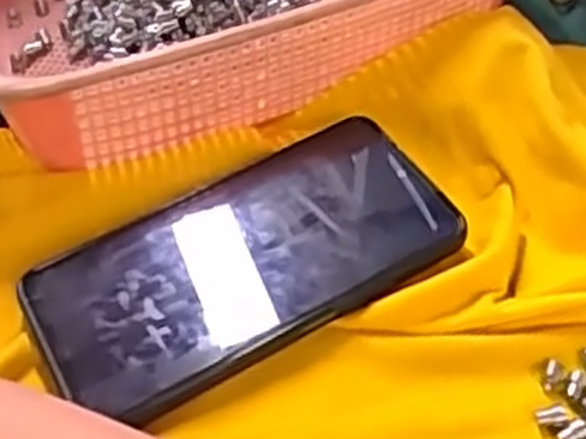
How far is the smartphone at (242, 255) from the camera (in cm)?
35.6
